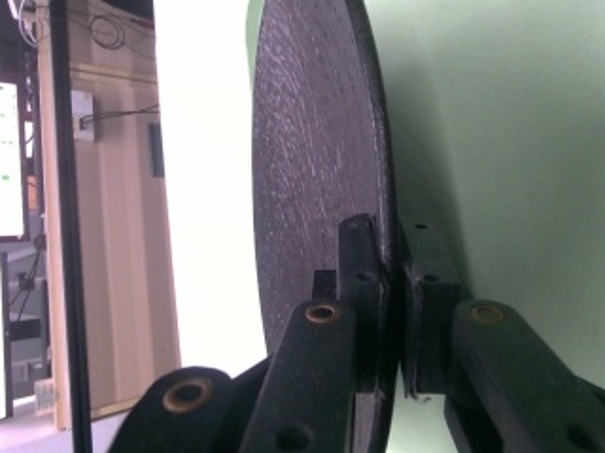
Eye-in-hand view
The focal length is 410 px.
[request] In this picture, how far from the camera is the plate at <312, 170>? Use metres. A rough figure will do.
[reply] About 0.18 m
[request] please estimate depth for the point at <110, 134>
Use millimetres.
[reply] About 1581 mm
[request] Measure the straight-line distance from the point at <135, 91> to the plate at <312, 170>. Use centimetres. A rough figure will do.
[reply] About 169 cm
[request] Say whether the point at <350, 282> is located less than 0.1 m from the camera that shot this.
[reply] Yes
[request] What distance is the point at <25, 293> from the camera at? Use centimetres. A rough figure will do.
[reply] About 180 cm
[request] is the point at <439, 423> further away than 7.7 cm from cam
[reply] Yes
